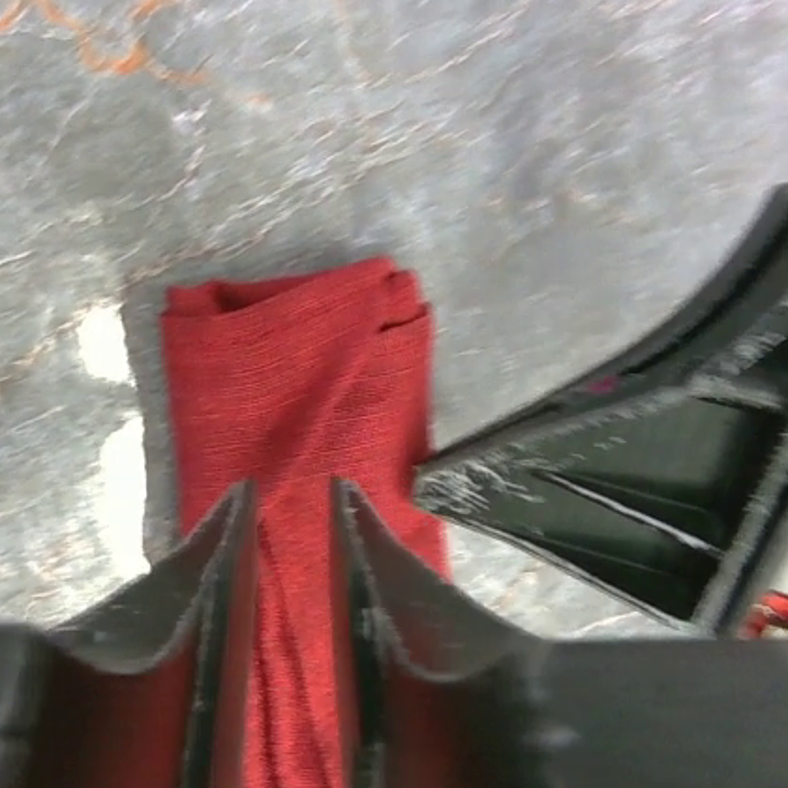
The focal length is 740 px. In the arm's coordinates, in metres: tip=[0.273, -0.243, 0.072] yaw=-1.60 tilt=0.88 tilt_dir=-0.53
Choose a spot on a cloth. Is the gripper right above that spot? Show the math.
Cloth: pixel (299, 376)
Spot straight below the gripper: (193, 455)
Error right in the picture: about 0.026 m
Error up in the picture: about 0.020 m
Picture right, in the arm's axes = (cos(yaw), sin(yaw)) = (cos(-1.60), sin(-1.60)) = (-0.029, -1.000)
Picture up, in the arm's axes = (-sin(yaw), cos(yaw)) = (1.000, -0.029)
Move = error right * picture right + error up * picture up = 0.026 * (-0.029, -1.000) + 0.020 * (1.000, -0.029) = (0.019, -0.027) m
Goal = tip + move = (0.273, -0.243) + (0.019, -0.027) = (0.292, -0.270) m
Distance to move = sqrt(0.019^2 + (-0.027)^2) = 0.033 m
Lined up (within 0.02 m)? 0.033 >= 0.02, so no
